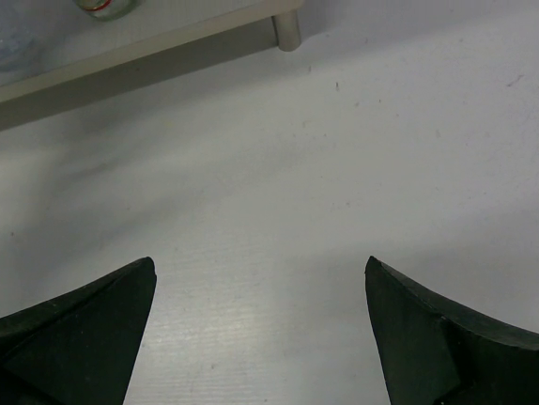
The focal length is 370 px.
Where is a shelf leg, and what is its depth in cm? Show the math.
Location: (287, 32)
Opposite edges: (276, 33), (299, 29)
Size in pixels = √((299 − 276)² + (33 − 29)²) = 23 px
Actual size ≈ 2.3 cm
Depth = focal length × actual size ÷ size in pixels = 370 × 2.3 ÷ 23 = 37.0 cm
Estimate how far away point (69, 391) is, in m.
0.089
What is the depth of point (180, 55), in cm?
40.3
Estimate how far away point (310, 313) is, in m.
0.268
